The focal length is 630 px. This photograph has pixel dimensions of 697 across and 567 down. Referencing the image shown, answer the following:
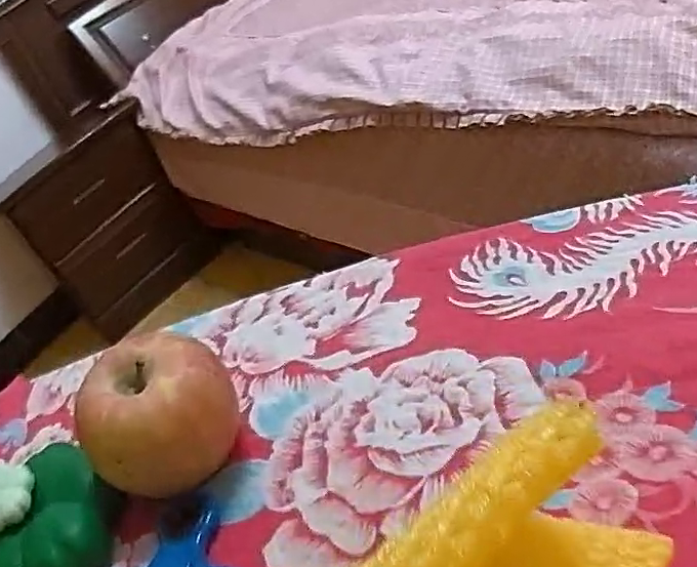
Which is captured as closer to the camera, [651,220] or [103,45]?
[651,220]

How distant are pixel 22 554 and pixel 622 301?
0.285 m

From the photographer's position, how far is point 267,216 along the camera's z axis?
136.0cm

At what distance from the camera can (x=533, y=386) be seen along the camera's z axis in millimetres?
233

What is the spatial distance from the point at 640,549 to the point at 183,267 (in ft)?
5.420

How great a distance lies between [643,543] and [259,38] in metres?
1.421

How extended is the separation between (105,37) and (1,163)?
1.513 feet

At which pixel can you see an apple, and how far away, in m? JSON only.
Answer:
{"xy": [157, 414], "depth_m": 0.228}

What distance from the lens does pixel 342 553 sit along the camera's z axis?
206 mm

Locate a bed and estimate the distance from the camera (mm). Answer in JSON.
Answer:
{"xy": [592, 40], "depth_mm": 673}

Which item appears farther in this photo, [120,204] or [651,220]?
[120,204]

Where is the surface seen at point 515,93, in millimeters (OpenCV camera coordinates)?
(190, -234, 716)

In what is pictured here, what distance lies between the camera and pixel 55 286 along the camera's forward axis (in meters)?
1.826

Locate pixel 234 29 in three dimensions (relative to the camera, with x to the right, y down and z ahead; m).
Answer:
(-0.284, -0.660, 1.507)

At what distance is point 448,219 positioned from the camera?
89.7cm

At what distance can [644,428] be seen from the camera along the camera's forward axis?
0.650 feet

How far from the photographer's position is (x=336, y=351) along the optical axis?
0.298 meters

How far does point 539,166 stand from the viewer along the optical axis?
701mm

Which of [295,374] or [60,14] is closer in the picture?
[295,374]
